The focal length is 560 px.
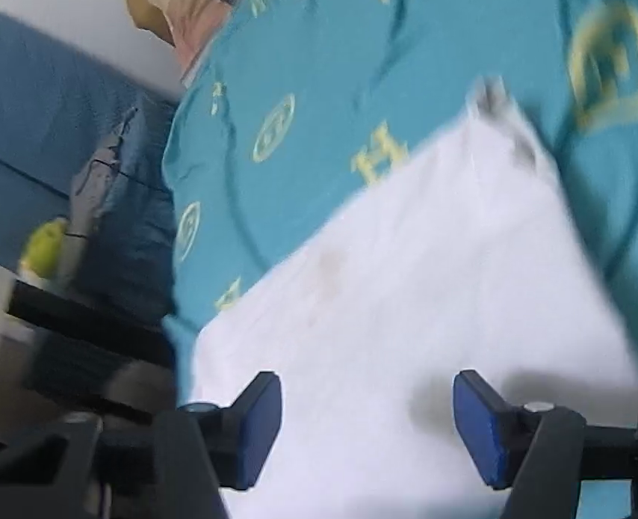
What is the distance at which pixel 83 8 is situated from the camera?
3.907ft

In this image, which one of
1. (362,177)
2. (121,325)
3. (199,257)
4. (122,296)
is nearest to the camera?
(362,177)

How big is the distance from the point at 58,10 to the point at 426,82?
1197mm

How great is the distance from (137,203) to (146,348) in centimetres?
30.1

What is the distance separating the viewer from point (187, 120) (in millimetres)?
842

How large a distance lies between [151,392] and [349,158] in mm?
1428

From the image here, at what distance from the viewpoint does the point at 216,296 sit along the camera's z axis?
523 mm

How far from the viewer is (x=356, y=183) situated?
39.8 cm

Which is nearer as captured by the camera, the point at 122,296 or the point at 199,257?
the point at 199,257

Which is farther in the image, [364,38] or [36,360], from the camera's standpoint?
[36,360]

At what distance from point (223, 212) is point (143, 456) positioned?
0.506 m

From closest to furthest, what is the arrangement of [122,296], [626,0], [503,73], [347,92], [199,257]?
1. [626,0]
2. [503,73]
3. [347,92]
4. [199,257]
5. [122,296]

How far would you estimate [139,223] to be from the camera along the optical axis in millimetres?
1121

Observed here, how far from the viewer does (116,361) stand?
129.6cm

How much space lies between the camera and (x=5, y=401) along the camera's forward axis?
4.674ft

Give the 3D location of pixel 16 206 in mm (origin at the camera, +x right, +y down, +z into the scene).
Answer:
(-840, -144, 1380)

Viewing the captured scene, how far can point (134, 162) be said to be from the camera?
1058 mm

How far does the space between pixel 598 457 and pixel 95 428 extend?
88mm

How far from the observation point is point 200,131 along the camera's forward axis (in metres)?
0.750

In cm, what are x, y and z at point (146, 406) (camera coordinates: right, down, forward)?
(-53.7, 44.8, 162.3)

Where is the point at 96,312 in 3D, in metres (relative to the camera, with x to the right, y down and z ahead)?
(-0.399, 0.095, 0.941)

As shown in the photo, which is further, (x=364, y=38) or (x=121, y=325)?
(x=121, y=325)

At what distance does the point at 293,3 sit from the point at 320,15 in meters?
0.105
